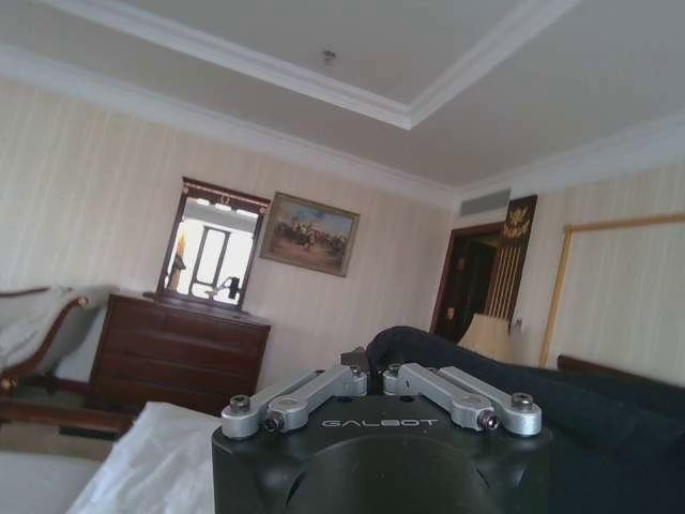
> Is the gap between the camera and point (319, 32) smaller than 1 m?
No.
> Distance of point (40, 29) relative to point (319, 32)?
1.92 m.
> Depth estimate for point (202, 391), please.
3.10 m.
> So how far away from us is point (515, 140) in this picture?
2.82 m.
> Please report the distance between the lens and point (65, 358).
3.14 m.
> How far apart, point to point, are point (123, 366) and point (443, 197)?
3.12 m.
